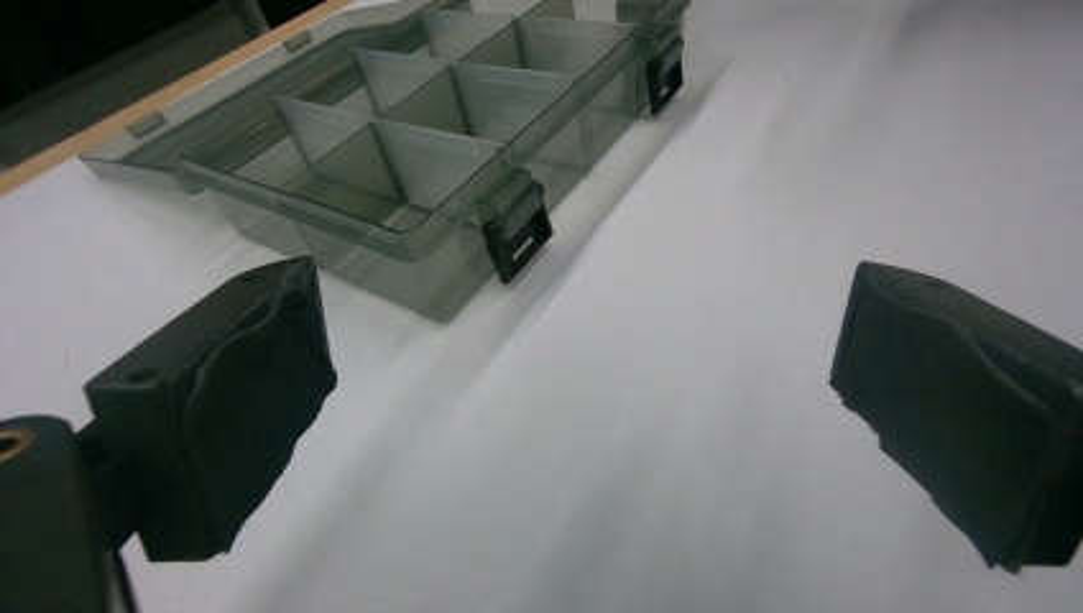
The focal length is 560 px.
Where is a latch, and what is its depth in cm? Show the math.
Position in the image: (517, 228)
Edges: (489, 251), (543, 192)
Apparent size = sqrt((543 - 489)**2 + (251 - 192)**2) = 80 px
Real size ~ 2.8 cm
Depth = focal length * real size / apparent size = 560 * 2.8 / 80 = 19.6 cm
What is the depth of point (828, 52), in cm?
27.9
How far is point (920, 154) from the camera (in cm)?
21.2
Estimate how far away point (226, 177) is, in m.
0.199
